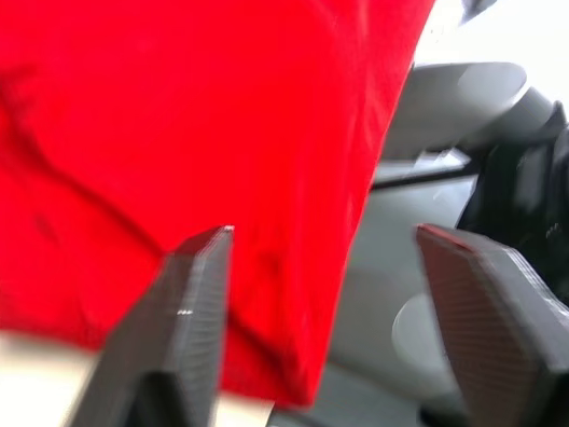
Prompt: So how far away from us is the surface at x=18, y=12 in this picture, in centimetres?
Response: about 12.4 cm

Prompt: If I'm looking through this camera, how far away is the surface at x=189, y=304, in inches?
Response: about 2.6 in

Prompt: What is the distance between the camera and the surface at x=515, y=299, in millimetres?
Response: about 64 mm

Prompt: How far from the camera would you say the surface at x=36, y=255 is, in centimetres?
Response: about 11.6 cm

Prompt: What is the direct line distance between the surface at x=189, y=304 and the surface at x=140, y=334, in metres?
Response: about 0.008 m

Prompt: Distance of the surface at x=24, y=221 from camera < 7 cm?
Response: no

